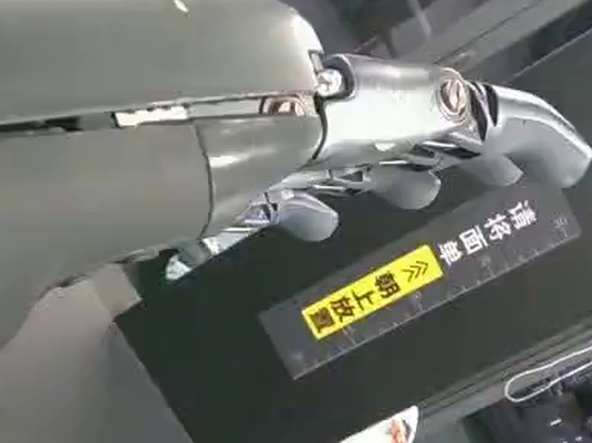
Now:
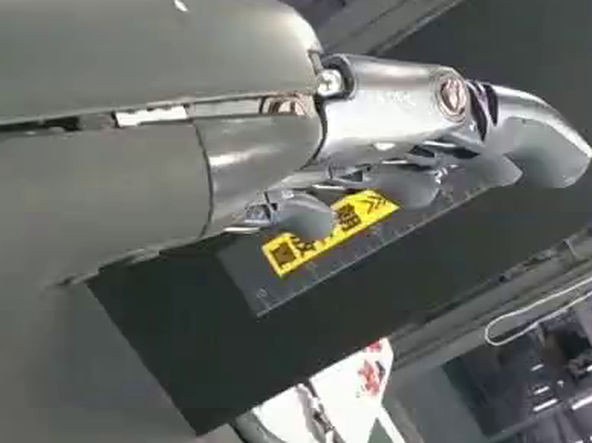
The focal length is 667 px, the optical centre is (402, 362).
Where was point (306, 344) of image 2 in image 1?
[339, 407]
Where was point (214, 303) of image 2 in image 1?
[251, 364]
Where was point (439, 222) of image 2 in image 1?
[476, 292]
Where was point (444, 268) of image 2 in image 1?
[478, 337]
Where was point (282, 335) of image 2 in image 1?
[315, 397]
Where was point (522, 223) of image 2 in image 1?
[556, 296]
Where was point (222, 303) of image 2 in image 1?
[258, 364]
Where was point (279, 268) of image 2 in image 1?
[317, 331]
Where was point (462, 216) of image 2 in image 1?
[497, 287]
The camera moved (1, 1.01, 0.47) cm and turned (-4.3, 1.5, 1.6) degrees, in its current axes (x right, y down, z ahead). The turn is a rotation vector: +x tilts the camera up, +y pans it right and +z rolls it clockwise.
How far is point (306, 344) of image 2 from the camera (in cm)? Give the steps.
Match in image 1: (339, 407)
Lens distortion: small
Without the rotation = (339, 407) rotated by (4.3, -1.5, -1.6) degrees = (322, 359)
Disparity in x = 322 - 306 = 16 px
Pixels from centre = 322 - 402 = -80 px
Depth = (focal length * move right - pixels from centre * move ahead) / disparity = (667 * 1 - (-80) * 0.47) / 16 = (667 - (-37.6)) / 16 = 704.6 / 16 = 44.0 cm
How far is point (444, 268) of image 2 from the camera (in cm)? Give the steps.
Match in image 1: (478, 337)
Lens distortion: small
Without the rotation = (478, 337) rotated by (4.3, -1.5, -1.6) degrees = (459, 285)
Disparity in y = 285 - 268 = 17 px
Pixels from centre = 285 - 362 = -77 px
Depth = (focal length * move down - pixels from centre * move ahead) / disparity = (667 * 1.01 - (-77) * 0.47) / 17 = (673.67 - (-36.19)) / 17 = 709.86 / 17 = 41.8 cm
